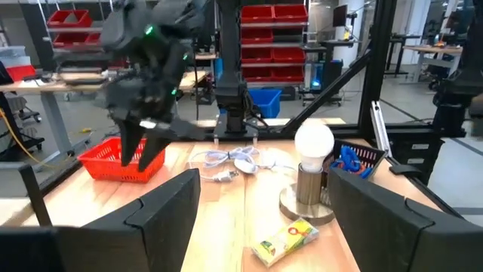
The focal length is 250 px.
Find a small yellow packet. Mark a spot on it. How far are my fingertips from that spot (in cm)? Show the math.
Where the fingertips would meet: pixel (266, 181), depth ≈ 11.0 cm
Small yellow packet: pixel (299, 233), depth ≈ 34.5 cm
Forward = object depth - fingertip depth = 34.5 - 11.0 = 23.5 cm
Right of the fingertips ≈ 6.9 cm
Down from the fingertips ≈ 11.6 cm
Distance = sqrt(forward^2 + right^2 + down^2) = sqrt(23.5^2 + 6.9^2 + 11.6^2) = 27.1 cm
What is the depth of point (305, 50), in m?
4.05
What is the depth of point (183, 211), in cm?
8.5
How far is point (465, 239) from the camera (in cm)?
4.8
